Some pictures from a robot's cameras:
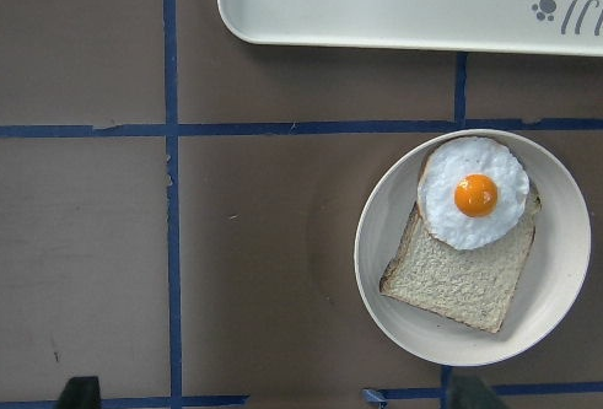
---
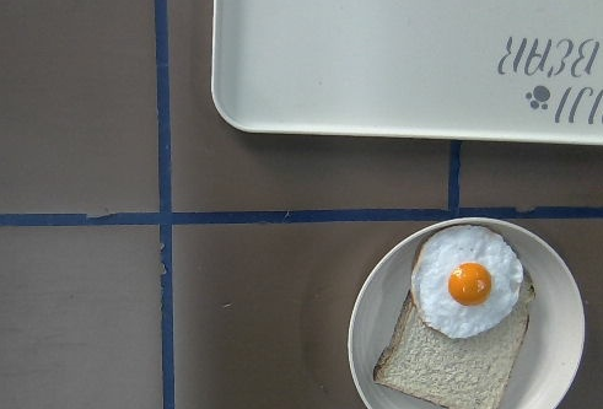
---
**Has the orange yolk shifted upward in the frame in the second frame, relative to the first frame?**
no

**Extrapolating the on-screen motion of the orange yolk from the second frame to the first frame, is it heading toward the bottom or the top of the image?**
the top

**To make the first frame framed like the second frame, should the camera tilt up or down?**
up

